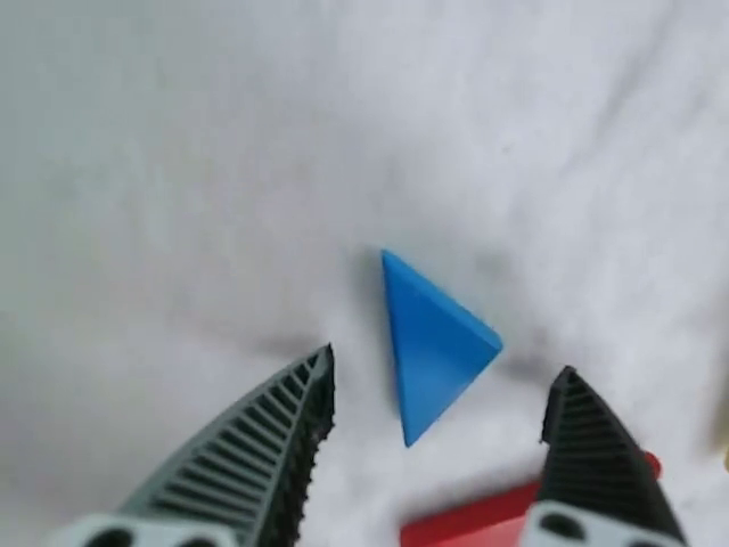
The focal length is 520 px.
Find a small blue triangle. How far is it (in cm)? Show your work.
Location: (440, 342)
Endpoints: (392, 348), (498, 335)
Size in the image = sqrt((498 - 392)^2 + (348 - 335)^2) = 107 px
Actual size: about 2.3 cm
Depth = focal length * actual size / size in the image = 520 * 2.3 / 107 = 11.2 cm
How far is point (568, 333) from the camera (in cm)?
11.7
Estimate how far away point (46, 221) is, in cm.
10.8
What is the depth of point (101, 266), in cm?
11.1
